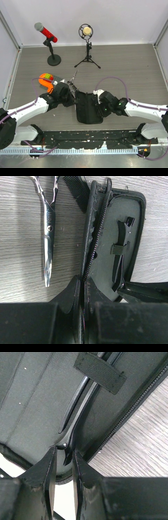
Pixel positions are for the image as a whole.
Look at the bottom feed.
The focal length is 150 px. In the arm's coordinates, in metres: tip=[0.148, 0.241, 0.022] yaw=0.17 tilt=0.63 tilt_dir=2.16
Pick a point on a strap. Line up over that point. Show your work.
Strap: pixel (100, 371)
Where the gripper would land: (68, 450)
Gap right in the picture ≈ 0.028 m
Gap up in the picture ≈ 0.074 m
Picture right, in the arm's axes = (cos(yaw), sin(yaw)) = (cos(0.17), sin(0.17)) = (0.986, 0.169)
Picture up, in the arm's axes = (-sin(yaw), cos(yaw)) = (-0.169, 0.986)
Move = gap right × picture right + gap up × picture up = 0.028 × (0.986, 0.169) + 0.074 × (-0.169, 0.986) = (0.015, 0.078) m
Target = tip + move = (0.148, 0.241) + (0.015, 0.078) = (0.163, 0.319) m
Length of the move = √(0.015² + 0.078²) = 0.079 m
Lined up before moving (within 0.02 m)? 0.079 ≥ 0.02, so no
